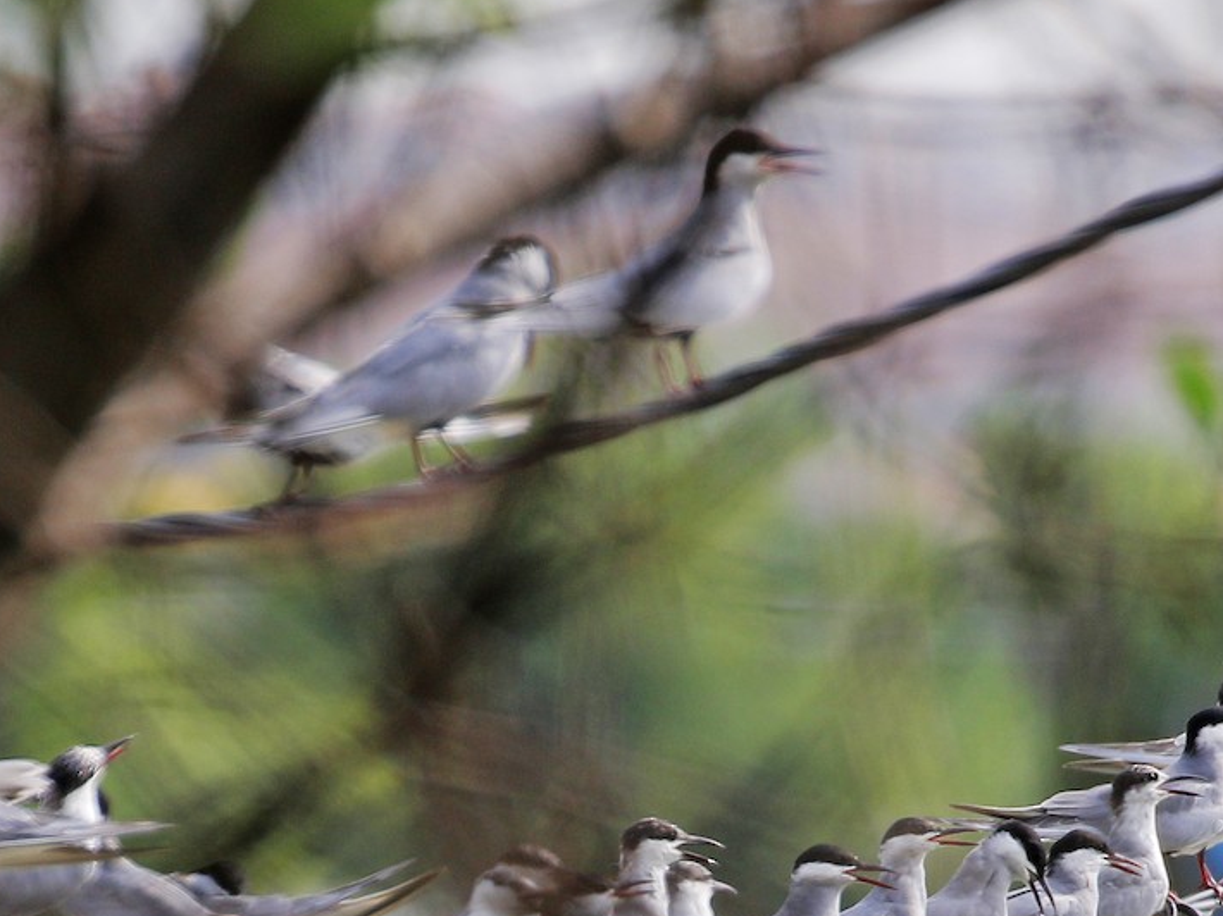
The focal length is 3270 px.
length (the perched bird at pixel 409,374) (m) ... 0.24
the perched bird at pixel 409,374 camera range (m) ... 1.96
